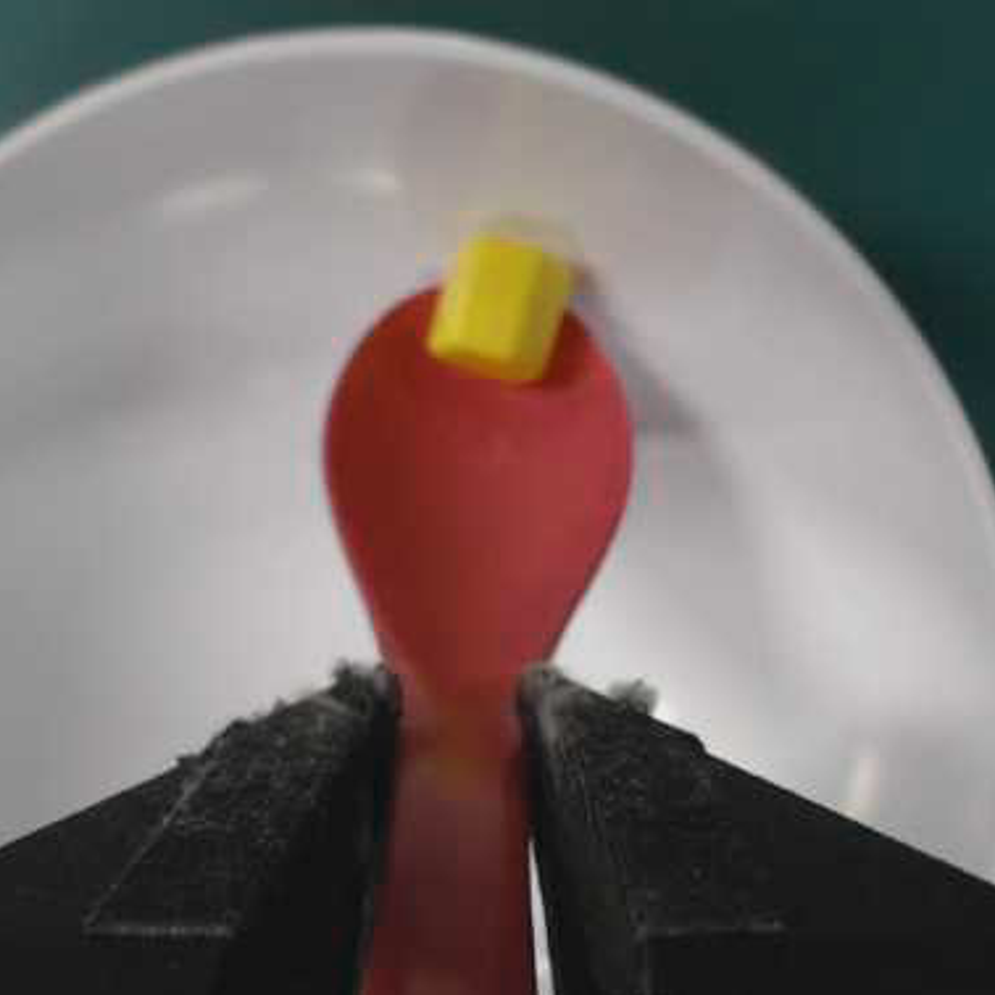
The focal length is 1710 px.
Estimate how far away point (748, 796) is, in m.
0.113
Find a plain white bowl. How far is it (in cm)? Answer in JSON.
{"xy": [30, 546], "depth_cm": 23.6}
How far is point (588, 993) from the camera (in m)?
0.121
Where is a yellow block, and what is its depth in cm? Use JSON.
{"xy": [504, 296], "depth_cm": 20.4}
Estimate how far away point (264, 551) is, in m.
0.250
